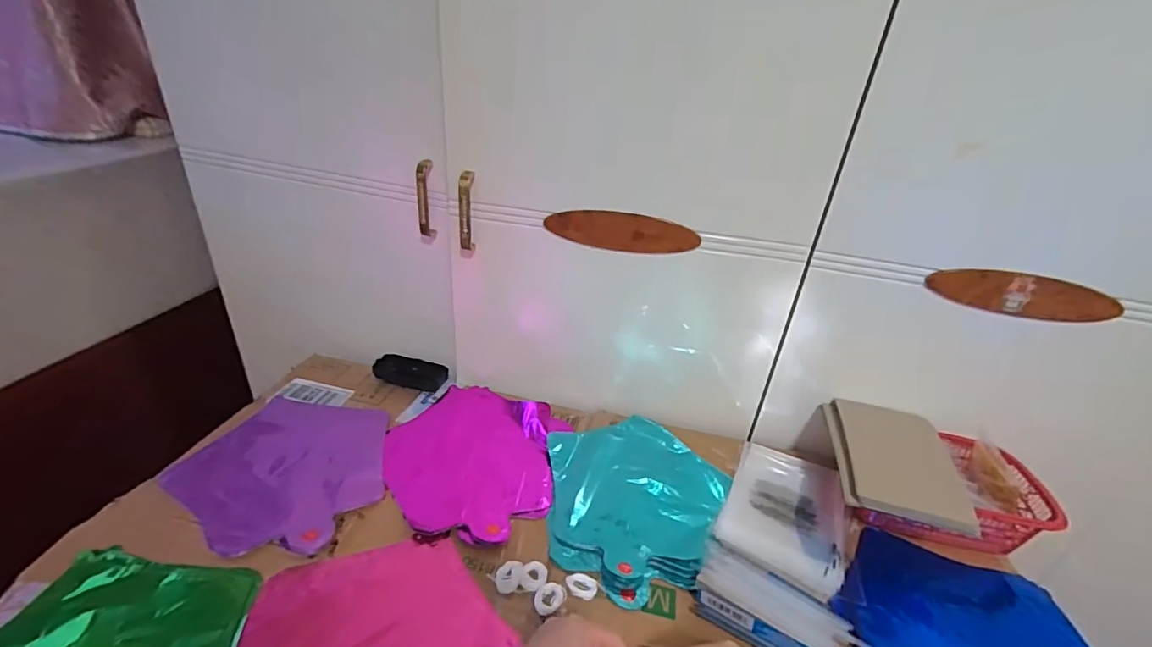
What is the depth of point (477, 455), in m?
0.638
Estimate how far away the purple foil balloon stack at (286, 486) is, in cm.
61.0
